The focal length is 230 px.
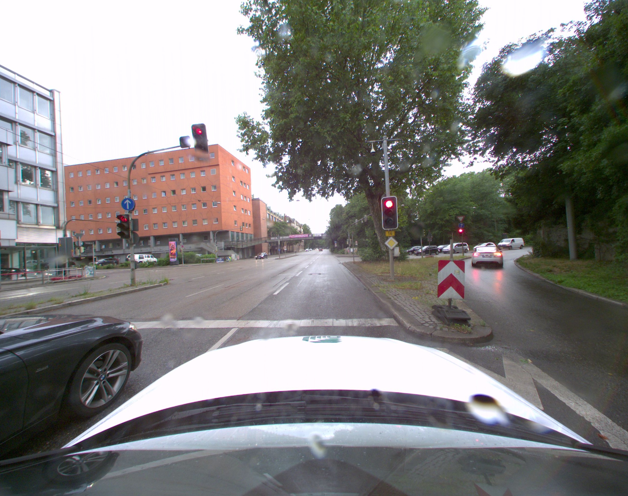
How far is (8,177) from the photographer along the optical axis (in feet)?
57.5

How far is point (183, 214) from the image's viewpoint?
5791 centimetres

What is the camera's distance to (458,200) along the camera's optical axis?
54.2 meters

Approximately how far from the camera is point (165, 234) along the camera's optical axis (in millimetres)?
58800

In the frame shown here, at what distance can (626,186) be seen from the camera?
7065 mm

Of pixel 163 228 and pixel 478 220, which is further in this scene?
pixel 478 220

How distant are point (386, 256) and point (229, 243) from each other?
155 ft

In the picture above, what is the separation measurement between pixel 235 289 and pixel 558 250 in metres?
23.2

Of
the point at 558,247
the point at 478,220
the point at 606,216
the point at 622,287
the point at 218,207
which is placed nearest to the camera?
the point at 622,287

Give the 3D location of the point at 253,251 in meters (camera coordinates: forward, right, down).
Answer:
(72.81, -20.04, 1.64)

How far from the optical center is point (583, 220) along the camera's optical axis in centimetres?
1646

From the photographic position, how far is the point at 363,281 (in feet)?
32.5

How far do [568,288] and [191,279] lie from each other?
17.5 metres

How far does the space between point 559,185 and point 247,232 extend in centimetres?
6484

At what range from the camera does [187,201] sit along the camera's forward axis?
57.8m

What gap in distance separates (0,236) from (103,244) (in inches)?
2546

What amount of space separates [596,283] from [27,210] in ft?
133

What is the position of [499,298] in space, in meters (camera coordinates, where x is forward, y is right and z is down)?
(6.98, 5.37, 1.52)

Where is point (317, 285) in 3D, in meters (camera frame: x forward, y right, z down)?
(9.78, -0.05, 1.61)

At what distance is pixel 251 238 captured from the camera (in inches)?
2770

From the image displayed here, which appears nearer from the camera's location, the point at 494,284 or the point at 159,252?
the point at 494,284

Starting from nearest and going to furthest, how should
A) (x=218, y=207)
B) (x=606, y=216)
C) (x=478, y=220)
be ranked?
1. (x=606, y=216)
2. (x=218, y=207)
3. (x=478, y=220)
